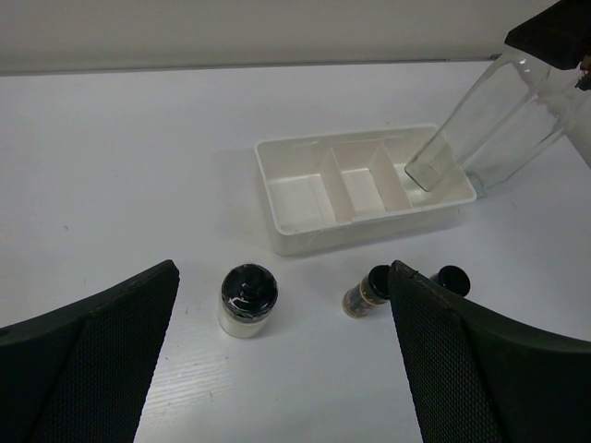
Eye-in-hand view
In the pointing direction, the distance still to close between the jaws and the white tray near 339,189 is 29.4 centimeters.
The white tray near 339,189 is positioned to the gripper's right.
